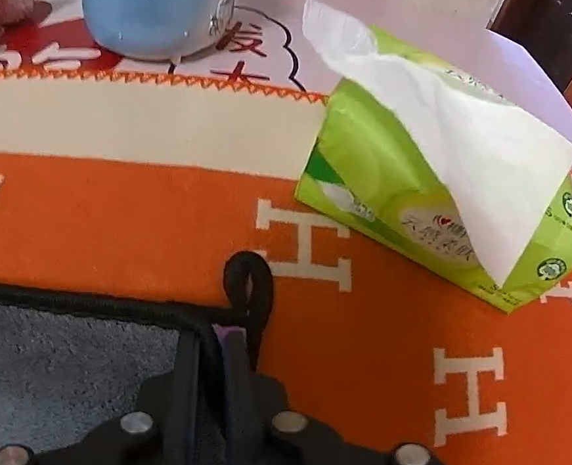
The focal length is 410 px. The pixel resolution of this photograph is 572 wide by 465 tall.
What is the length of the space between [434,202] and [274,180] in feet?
0.273

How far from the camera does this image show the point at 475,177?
136mm

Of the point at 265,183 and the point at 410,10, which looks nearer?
the point at 265,183

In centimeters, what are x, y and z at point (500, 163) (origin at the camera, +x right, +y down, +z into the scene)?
(8.9, -2.7, 14.6)

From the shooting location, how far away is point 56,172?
0.172 m

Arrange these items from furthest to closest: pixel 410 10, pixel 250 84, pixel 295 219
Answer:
pixel 410 10
pixel 250 84
pixel 295 219

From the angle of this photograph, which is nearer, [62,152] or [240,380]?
[240,380]

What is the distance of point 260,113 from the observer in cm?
22.5

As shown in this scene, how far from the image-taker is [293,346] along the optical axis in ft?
0.512

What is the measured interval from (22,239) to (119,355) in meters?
0.074

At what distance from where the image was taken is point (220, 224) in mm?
178

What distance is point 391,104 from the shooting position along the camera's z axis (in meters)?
0.131

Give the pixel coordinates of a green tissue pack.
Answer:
(438, 194)

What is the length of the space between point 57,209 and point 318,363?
133mm

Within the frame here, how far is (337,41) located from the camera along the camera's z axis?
142 mm

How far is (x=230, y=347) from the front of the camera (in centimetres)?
11.1

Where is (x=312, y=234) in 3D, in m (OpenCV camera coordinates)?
(0.013, 0.001, 0.188)

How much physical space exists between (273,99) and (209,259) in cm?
11.7
